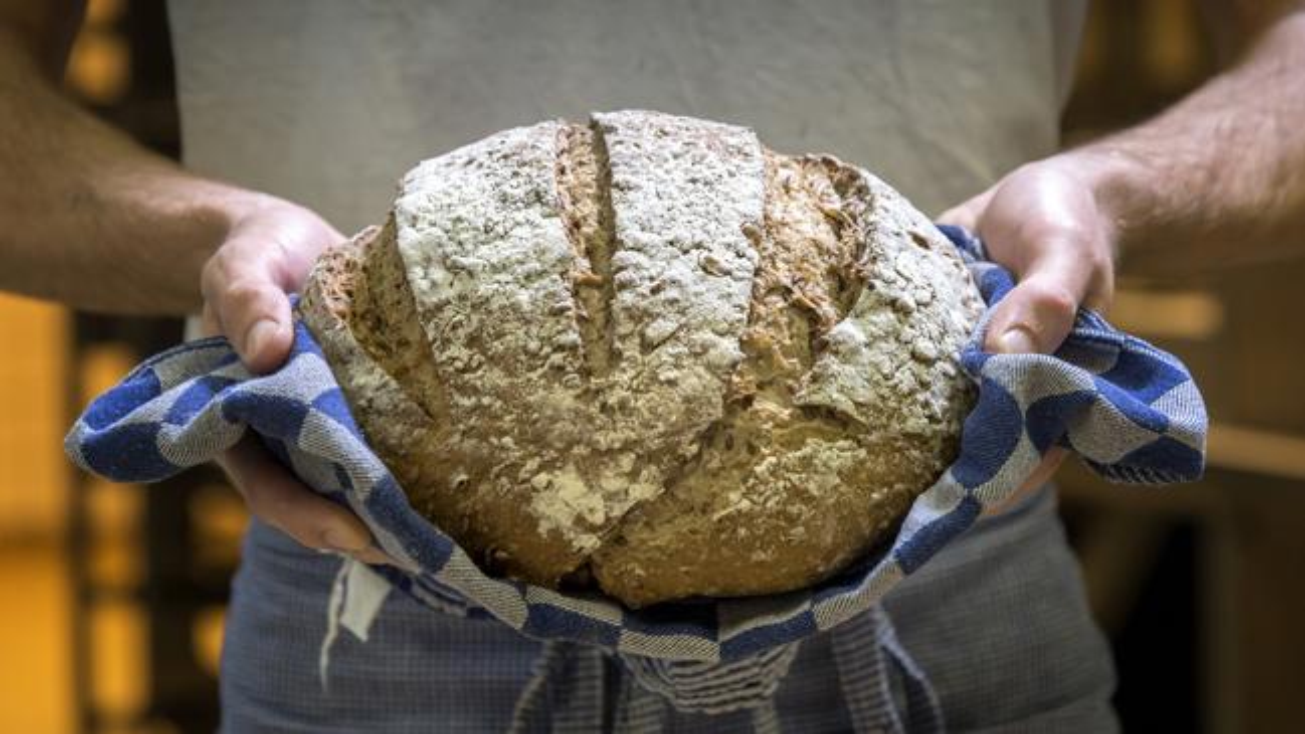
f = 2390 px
- check: width of the loaf of bread at (x=652, y=352) < 120 millimetres? (yes/no)
- no
